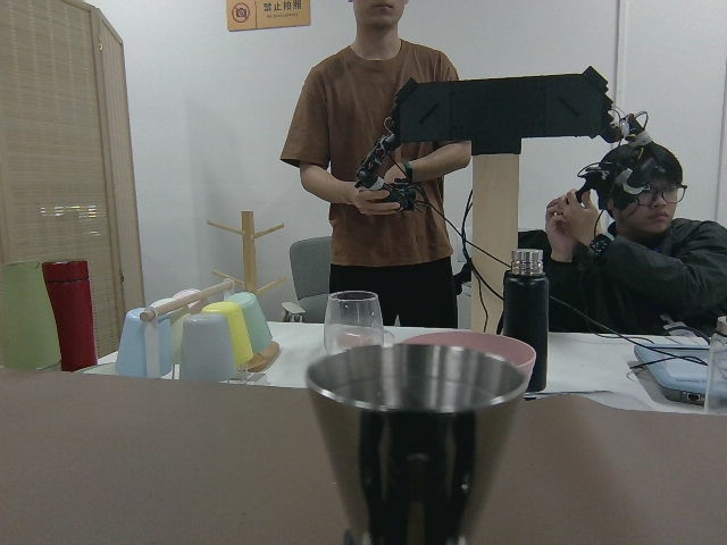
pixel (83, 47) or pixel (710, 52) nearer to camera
pixel (83, 47)
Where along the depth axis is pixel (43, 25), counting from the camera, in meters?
1.58
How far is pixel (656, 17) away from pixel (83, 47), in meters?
2.25
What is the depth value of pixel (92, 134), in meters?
1.78
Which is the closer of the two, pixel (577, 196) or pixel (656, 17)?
pixel (577, 196)
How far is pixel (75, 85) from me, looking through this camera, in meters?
1.70
